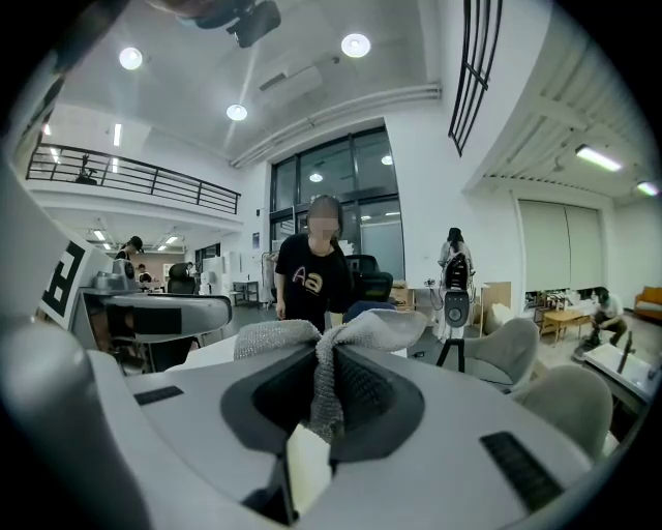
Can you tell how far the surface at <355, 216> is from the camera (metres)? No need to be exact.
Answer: About 3.3 m
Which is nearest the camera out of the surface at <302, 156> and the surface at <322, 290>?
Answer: The surface at <322, 290>
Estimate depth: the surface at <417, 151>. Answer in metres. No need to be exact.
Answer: About 2.4 m
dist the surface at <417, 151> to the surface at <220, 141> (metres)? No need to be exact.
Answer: About 4.6 m
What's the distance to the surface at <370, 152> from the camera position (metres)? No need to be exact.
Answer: About 3.1 m
